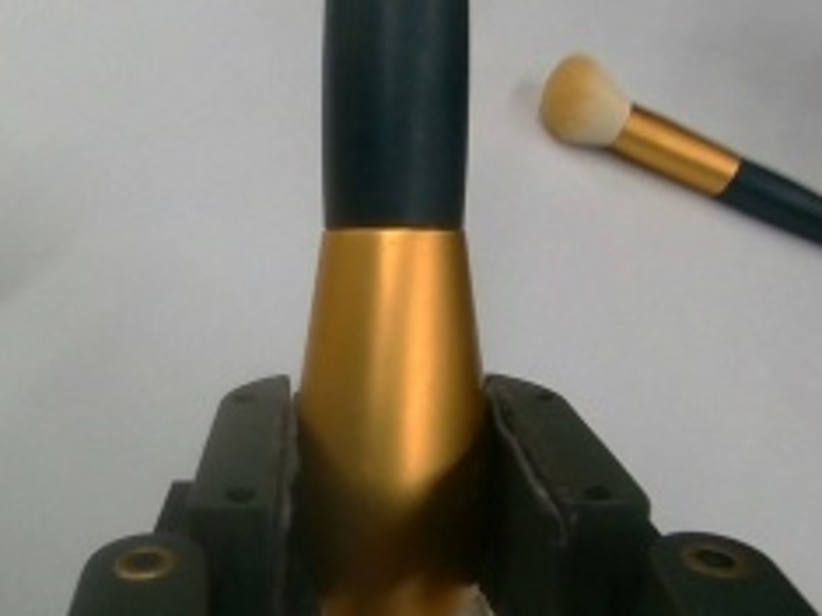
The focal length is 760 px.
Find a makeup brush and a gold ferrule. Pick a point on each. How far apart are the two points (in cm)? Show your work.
Makeup brush: at (589, 117), depth ≈ 28.0 cm
Gold ferrule: at (655, 141), depth ≈ 28.3 cm
Gap in the image plane ≈ 2.7 cm
Depth gap = 28.3 - 28.0 = 0.3 cm
Straight-line distance = sqrt(gap in the image plane^2 + depth gap^2) = sqrt(2.7^2 + 0.3^2) = 2.7 cm
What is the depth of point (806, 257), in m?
0.289
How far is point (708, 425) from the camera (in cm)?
23.3
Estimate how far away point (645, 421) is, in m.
0.229
